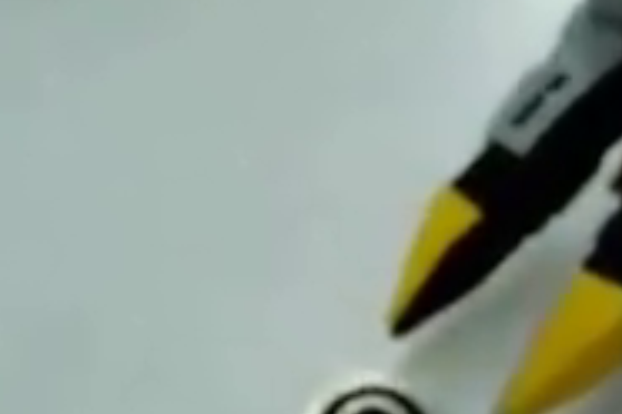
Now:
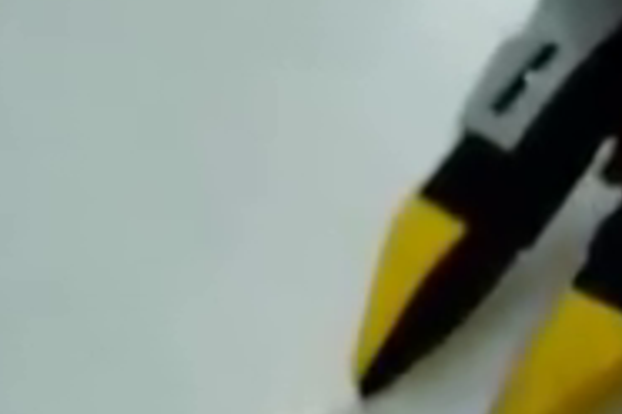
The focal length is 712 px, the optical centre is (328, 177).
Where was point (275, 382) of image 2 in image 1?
[335, 352]
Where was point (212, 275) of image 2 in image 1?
[287, 271]
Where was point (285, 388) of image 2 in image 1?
[343, 357]
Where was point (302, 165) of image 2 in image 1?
[362, 188]
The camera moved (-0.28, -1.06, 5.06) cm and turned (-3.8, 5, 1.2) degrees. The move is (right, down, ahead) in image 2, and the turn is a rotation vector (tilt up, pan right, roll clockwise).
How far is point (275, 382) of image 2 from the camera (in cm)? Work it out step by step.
Same point in image 1: (335, 352)
Lens distortion: too large to triangulate
Estimated depth ≈ 17.4 cm
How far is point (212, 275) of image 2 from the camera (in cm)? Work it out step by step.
Same point in image 1: (287, 271)
Lens distortion: small
With the camera's turn undone = (287, 271) rotated by (3.8, -5, -1.2) degrees = (226, 225)
Disparity in y = 225 - 275 = -50 px
Pixels from centre = 225 - 177 = 48 px
Depth = (focal length * move down - pixels from centre * move ahead) / disparity = (712 * (-1.06) - 48 * 5.06) / (-50) = (-754.72 - 242.88) / (-50) = -997.6 / (-50) = 20.0 cm
